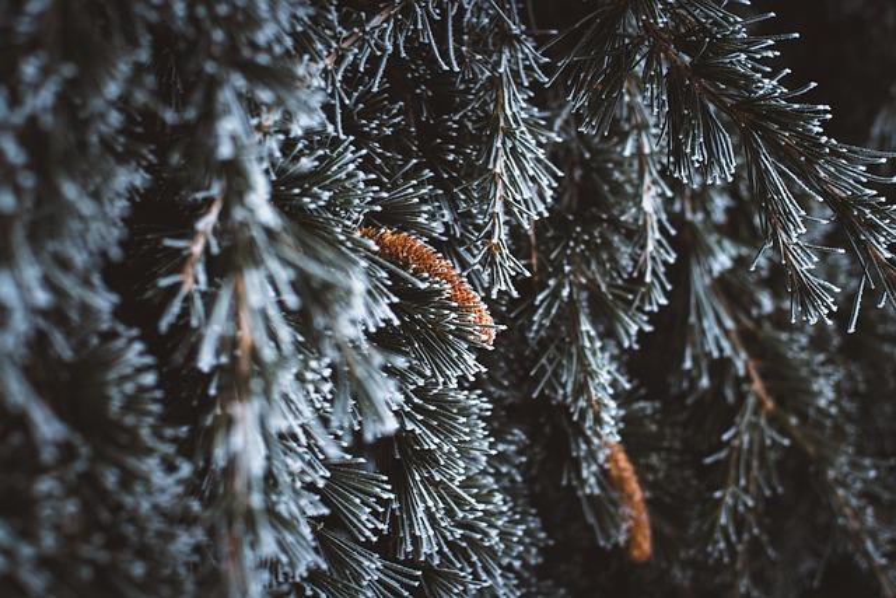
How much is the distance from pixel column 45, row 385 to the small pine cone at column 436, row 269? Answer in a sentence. As the crow flies, pixel column 45, row 385 to the small pine cone at column 436, row 269 is 0.144 m.
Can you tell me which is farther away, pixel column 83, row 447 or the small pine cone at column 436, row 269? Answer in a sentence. Depth comparison of pixel column 83, row 447 and the small pine cone at column 436, row 269: the farther is the small pine cone at column 436, row 269.
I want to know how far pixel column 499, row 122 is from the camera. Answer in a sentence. Pixel column 499, row 122 sits 0.400 m from the camera.
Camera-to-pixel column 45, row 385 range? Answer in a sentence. The camera is separated from pixel column 45, row 385 by 0.306 m.
